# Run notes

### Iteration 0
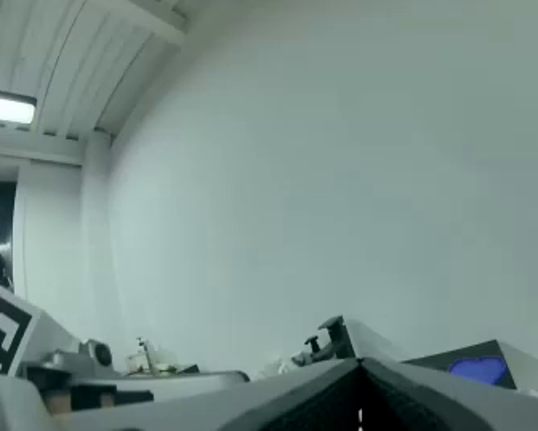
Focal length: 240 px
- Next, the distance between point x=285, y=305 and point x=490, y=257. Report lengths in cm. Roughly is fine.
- About 63 centimetres.
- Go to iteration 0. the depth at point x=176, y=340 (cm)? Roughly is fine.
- I'd say 120 centimetres.

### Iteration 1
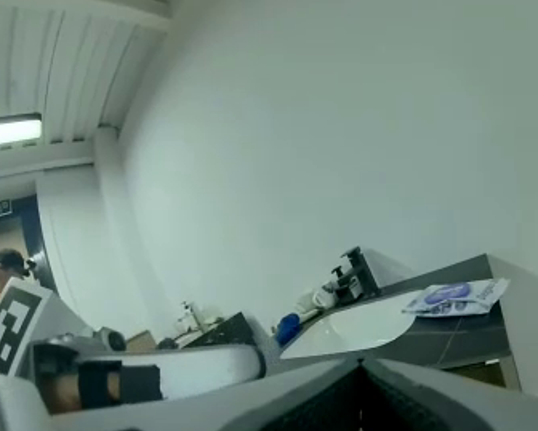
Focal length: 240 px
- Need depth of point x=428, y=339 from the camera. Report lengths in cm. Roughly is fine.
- I'd estimate 32 centimetres.
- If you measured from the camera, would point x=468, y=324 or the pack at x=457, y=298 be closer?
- Point x=468, y=324, I think.
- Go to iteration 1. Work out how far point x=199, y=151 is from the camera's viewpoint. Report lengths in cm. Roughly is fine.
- I'd say 143 centimetres.
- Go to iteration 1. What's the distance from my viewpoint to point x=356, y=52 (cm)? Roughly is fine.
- The camera is 73 centimetres from point x=356, y=52.
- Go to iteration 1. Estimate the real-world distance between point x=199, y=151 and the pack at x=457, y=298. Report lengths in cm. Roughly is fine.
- I'd say 142 centimetres.
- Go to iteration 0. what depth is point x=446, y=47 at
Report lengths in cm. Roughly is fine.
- 53 centimetres.
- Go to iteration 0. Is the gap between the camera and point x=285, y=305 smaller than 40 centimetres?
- No.
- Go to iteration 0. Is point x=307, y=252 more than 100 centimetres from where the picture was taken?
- No.
